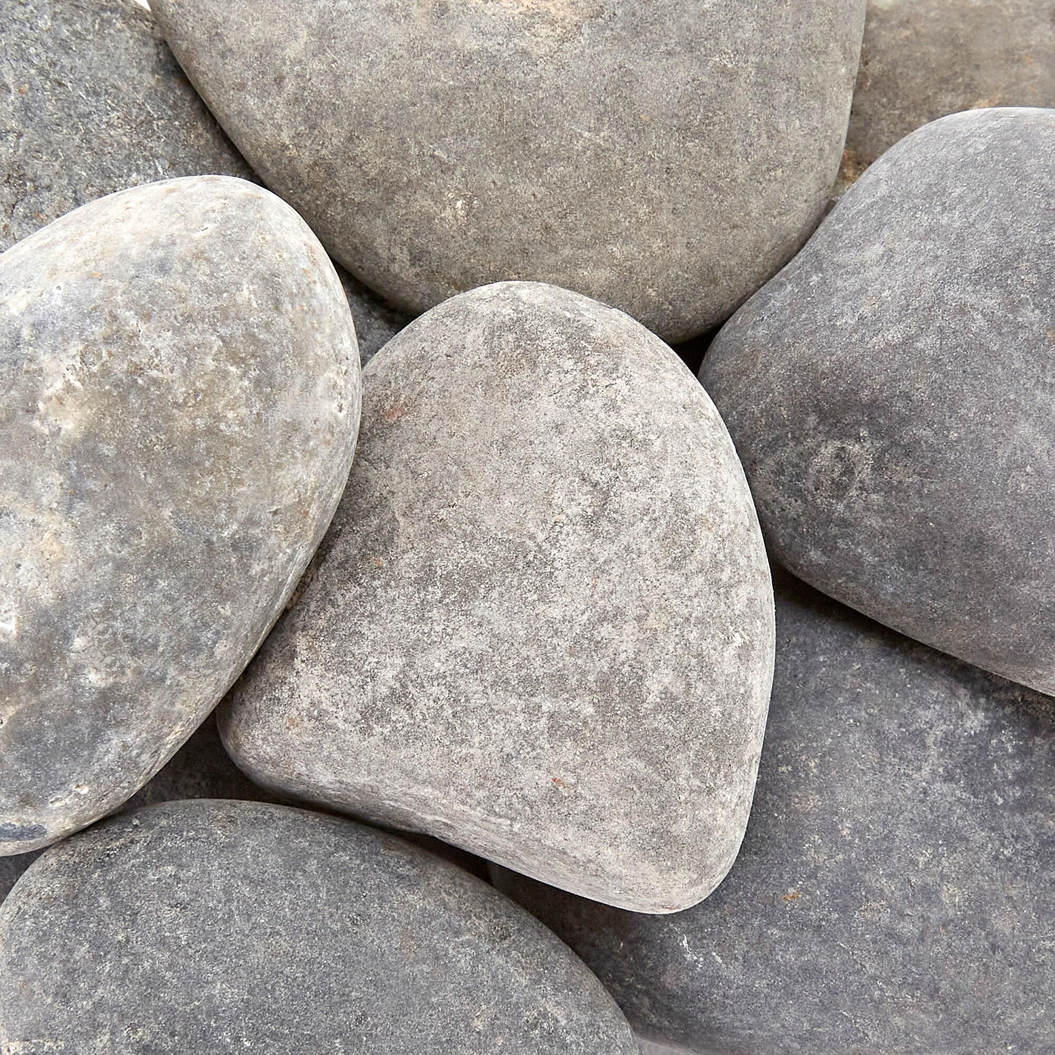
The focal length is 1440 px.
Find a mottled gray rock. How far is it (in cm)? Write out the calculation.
Position in the image: (531, 607)
Edge pixels: (523, 283), (536, 873)
Size in pixels = sqrt((536 - 523)^2 + (873 - 283)^2) = 590 px
True size ≈ 7.5 cm
Distance from the camera = focal length * true size / size in pixels = 1440 * 7.5 / 590 = 18.3 cm
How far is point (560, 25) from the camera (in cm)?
19.4
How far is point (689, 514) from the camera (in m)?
0.18
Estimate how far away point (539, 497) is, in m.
0.18
